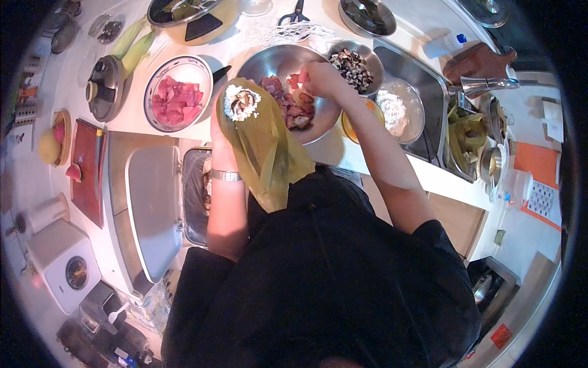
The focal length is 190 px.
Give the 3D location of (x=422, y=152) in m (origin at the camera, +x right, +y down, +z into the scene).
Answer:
(0.532, -0.129, 0.596)

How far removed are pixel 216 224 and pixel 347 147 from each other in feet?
1.289

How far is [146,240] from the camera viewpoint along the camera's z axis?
20.26 inches

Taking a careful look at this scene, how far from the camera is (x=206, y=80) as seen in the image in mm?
389

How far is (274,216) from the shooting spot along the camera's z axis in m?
0.313

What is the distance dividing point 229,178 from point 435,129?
0.791 meters

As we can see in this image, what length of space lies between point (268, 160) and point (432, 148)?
0.699 metres

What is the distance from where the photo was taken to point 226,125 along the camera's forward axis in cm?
27.1

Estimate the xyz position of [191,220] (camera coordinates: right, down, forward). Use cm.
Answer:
(-35.6, 13.2, 62.4)

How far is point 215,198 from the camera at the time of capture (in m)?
0.309

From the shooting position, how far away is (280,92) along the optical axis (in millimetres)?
444

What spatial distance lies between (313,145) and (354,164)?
0.426 feet

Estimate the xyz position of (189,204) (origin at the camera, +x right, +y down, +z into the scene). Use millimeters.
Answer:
(-352, 70, 610)

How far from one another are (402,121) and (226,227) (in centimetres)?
82.7

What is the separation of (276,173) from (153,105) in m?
0.397

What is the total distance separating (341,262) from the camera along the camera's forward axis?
294 millimetres

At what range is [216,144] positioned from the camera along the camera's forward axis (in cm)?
28.8

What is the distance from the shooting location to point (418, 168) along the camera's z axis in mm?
562
